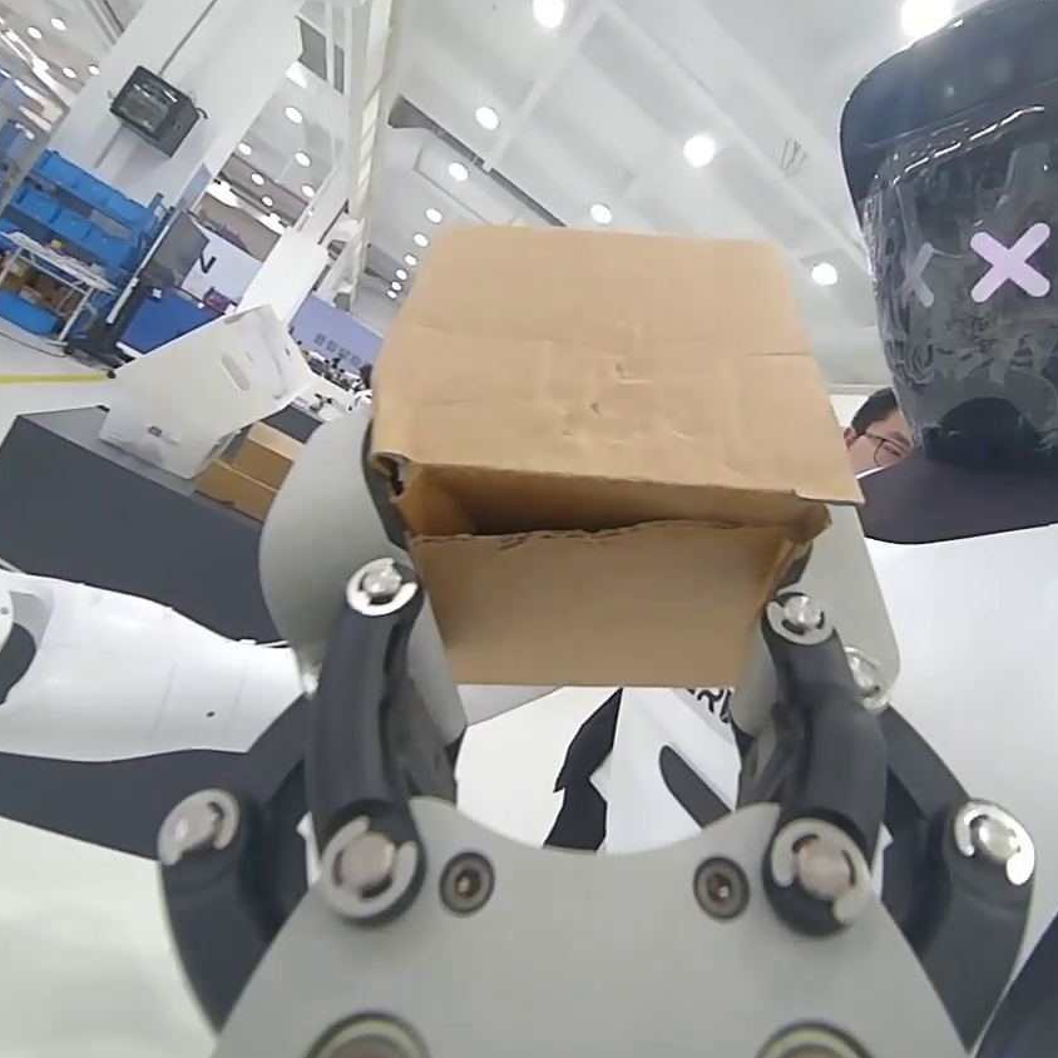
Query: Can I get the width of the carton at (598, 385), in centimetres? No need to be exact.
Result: 8 cm
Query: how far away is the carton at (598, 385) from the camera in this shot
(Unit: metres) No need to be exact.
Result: 0.11 m
